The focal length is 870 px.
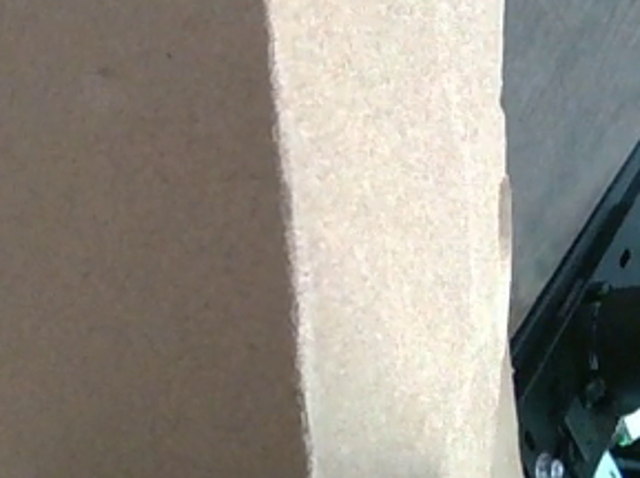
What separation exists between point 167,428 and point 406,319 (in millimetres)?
26

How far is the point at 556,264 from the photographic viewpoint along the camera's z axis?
47.3cm

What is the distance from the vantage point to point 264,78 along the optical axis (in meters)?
0.07

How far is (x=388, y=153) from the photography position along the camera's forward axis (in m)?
0.09

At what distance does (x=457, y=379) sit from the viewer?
0.309 feet

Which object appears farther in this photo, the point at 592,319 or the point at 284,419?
the point at 592,319

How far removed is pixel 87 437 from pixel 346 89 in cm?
4.3

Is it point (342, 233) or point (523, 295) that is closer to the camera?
point (342, 233)

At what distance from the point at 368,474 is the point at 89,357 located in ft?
0.10

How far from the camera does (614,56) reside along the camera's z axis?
0.56m

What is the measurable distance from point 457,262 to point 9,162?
0.05 m

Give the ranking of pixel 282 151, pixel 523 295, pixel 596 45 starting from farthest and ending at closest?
pixel 596 45 → pixel 523 295 → pixel 282 151

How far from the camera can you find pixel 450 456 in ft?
0.30

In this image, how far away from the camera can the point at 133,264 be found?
0.268 feet

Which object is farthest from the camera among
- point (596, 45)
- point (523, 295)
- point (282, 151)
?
point (596, 45)

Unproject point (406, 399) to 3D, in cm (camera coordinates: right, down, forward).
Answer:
(0.8, 1.6, 8.5)

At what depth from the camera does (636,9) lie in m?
0.60

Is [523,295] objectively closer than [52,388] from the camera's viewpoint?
No

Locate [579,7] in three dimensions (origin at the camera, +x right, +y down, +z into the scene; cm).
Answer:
(15.3, -13.8, 53.4)

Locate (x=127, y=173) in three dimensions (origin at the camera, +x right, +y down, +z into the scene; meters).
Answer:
(-0.019, -0.006, 0.082)

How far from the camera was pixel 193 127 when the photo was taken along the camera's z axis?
0.08m

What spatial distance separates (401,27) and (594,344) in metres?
0.39
